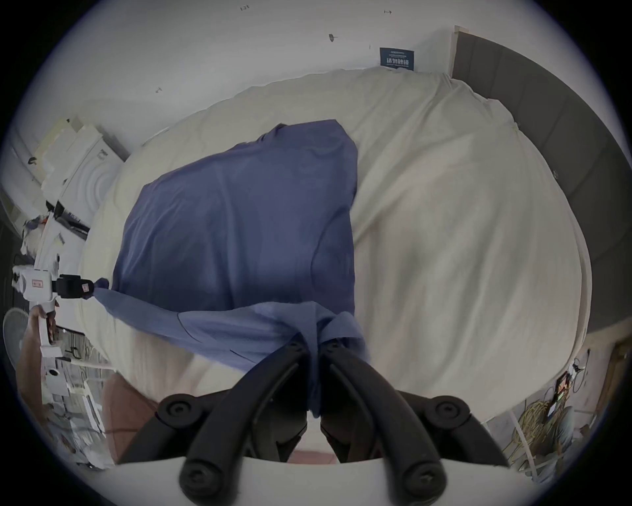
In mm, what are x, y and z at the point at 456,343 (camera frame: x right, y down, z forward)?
(171, 110, 170)

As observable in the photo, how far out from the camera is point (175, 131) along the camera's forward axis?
0.59 m

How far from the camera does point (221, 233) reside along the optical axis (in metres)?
0.27

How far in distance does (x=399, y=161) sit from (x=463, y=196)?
0.12 metres

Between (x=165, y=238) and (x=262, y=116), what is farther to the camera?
(x=262, y=116)

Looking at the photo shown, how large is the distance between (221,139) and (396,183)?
460mm

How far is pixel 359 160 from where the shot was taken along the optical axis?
28.3 cm

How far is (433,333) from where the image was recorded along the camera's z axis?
18.1 cm

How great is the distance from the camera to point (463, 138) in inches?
10.20

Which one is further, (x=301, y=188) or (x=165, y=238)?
(x=165, y=238)

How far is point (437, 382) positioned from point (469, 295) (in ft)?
0.39

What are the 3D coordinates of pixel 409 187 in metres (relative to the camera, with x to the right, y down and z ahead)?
(0.138, -0.097, 0.244)

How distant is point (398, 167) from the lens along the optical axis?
256 millimetres

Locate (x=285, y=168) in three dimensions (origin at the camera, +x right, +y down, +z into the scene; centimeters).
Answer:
(-5.1, -14.4, 29.3)

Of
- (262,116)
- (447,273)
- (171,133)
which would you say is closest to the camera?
(447,273)

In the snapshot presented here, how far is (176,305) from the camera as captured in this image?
237 millimetres

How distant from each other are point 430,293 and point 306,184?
0.749 ft

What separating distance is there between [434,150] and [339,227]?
240mm

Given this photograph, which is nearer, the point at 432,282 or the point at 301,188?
the point at 432,282

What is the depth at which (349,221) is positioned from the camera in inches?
9.28

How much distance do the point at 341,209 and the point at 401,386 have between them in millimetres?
237

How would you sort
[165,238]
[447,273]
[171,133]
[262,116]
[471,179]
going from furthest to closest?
1. [171,133]
2. [262,116]
3. [165,238]
4. [471,179]
5. [447,273]

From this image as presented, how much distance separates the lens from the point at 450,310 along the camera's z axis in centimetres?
18.5
